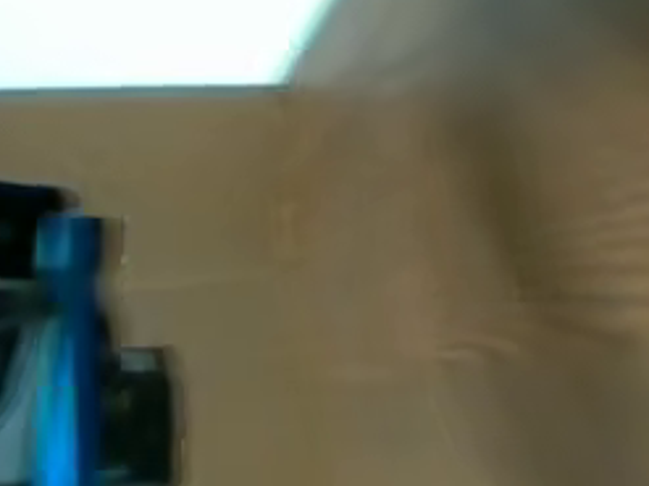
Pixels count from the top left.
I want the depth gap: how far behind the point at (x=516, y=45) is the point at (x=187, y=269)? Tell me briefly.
About 472 mm.
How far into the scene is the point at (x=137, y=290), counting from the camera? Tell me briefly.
Roughly 934 mm from the viewpoint.
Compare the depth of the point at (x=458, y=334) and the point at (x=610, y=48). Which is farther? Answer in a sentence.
I think the point at (x=458, y=334).
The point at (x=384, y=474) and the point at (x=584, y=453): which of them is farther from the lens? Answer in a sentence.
That's the point at (x=384, y=474).
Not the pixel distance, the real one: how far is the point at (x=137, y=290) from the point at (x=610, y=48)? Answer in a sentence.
It's about 649 mm.
